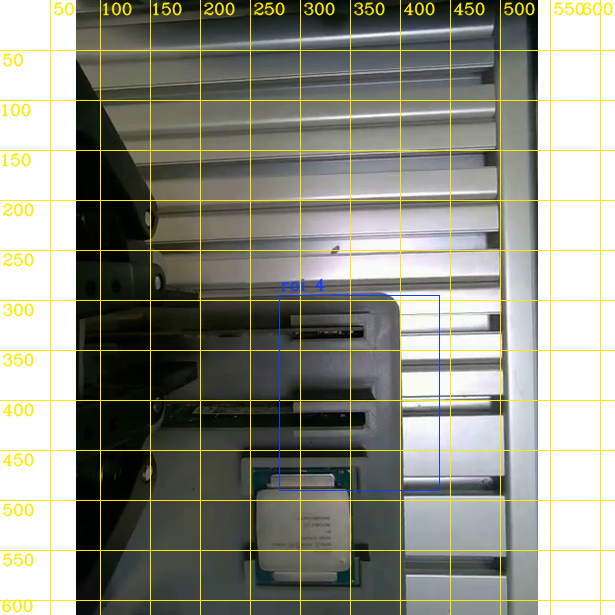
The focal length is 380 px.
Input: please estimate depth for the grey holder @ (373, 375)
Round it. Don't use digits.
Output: seven inches
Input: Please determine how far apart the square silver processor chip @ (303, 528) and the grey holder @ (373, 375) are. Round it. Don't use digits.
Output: three inches
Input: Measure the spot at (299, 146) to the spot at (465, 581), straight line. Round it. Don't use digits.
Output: nine inches
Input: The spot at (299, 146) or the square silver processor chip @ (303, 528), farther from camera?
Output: the spot at (299, 146)
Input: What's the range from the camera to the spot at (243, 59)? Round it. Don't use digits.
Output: eight inches
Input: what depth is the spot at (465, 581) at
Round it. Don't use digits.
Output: seven inches
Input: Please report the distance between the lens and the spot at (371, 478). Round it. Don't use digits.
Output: seven inches
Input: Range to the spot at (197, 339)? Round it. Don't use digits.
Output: seven inches
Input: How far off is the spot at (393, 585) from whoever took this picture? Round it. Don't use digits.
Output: seven inches
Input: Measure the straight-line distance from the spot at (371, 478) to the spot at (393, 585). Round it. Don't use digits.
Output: two inches
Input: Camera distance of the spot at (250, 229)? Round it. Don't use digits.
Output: eight inches
